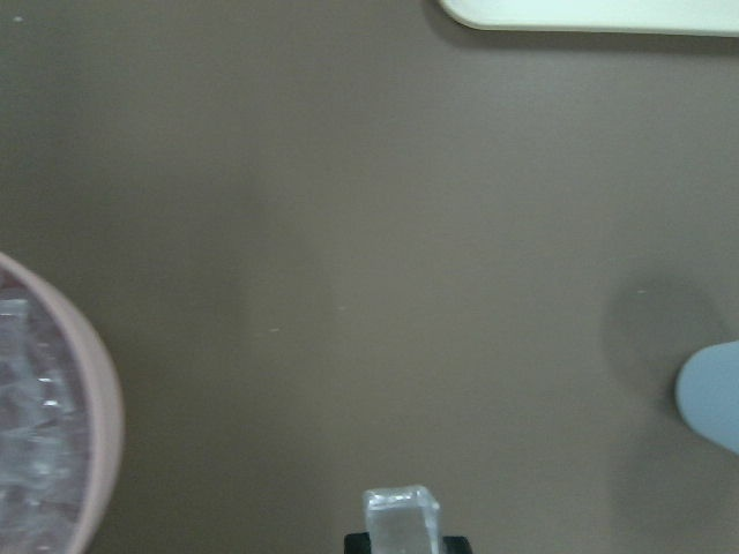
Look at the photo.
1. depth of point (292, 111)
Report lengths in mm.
around 339 mm
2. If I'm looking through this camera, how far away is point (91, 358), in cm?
around 26.6 cm
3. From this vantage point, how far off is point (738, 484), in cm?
around 32.0 cm
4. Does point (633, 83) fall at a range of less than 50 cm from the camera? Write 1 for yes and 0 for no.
1
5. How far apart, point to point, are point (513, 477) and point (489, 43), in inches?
around 10.7 in
